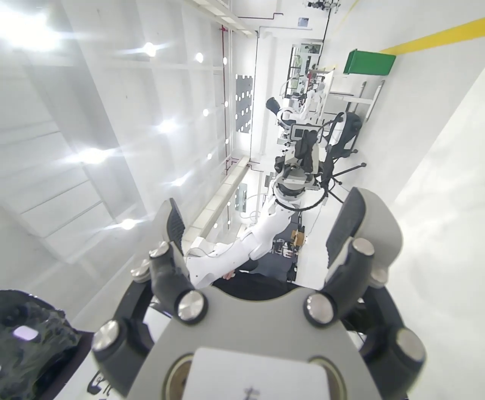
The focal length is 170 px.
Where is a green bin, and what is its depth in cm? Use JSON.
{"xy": [366, 63], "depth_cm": 198.1}
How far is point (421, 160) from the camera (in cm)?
127.8
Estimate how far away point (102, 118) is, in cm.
438.2
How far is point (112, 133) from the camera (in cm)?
463.6
